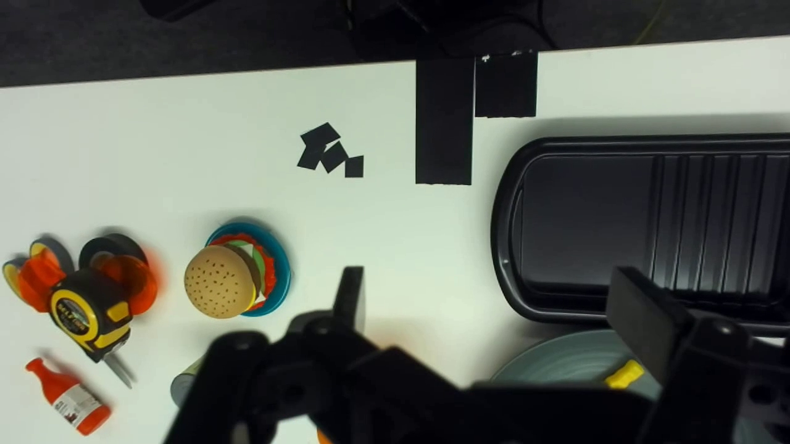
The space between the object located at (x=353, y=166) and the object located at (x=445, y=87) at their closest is 5.1 cm.
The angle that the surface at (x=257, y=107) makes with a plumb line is 90°.
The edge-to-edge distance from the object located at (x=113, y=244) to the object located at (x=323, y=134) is 22.0 cm.
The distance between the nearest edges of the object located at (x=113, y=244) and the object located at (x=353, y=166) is 24.3 cm.
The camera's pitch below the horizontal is 72°.
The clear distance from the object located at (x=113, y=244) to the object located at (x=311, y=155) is 20.4 cm.
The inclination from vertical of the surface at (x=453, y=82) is 90°.
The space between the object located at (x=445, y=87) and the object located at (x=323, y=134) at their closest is 7.2 cm.
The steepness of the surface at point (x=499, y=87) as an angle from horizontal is 0°.
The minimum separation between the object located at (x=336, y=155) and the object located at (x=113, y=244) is 22.6 cm.
